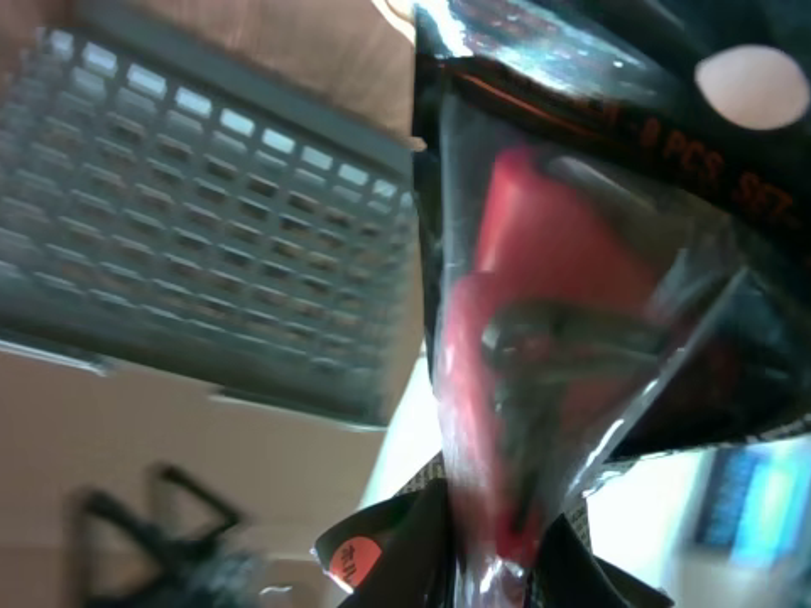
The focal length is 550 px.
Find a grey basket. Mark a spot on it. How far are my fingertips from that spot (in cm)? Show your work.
Where the fingertips would meet: at (488, 503), depth ≈ 9.5 cm
Grey basket: at (185, 230), depth ≈ 45.1 cm
Forward = object depth - fingertip depth = 45.1 - 9.5 = 35.6 cm
Right of the fingertips ≈ -25.2 cm
Down from the fingertips ≈ -9.5 cm
Distance = √(forward² + right² + down²) = √(35.6² + (-25.2)² + (-9.5)²) = 44.6 cm
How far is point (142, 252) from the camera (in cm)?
43.6
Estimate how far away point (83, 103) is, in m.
0.422
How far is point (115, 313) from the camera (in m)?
0.425
